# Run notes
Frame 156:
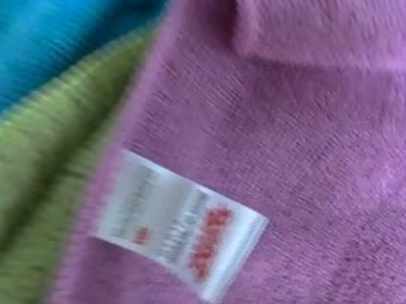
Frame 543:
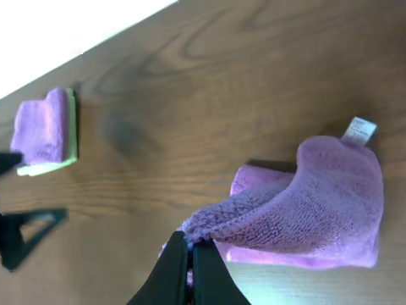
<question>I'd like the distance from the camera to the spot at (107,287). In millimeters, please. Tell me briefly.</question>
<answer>Roughly 439 millimetres from the viewpoint.</answer>
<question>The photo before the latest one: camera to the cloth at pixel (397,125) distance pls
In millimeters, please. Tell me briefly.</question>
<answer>About 151 millimetres from the camera.</answer>
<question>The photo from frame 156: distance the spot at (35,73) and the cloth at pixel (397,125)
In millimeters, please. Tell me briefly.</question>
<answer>Looks like 101 millimetres.</answer>
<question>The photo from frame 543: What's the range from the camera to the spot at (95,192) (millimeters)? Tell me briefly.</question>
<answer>Maybe 488 millimetres.</answer>
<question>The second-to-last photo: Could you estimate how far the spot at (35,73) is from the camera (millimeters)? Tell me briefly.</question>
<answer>That's 127 millimetres.</answer>
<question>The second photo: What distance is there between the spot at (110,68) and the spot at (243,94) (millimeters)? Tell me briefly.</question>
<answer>About 286 millimetres.</answer>
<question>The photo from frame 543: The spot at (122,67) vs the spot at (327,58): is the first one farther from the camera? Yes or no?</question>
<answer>Yes.</answer>
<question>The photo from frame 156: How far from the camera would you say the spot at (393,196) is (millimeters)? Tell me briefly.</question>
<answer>Roughly 149 millimetres from the viewpoint.</answer>
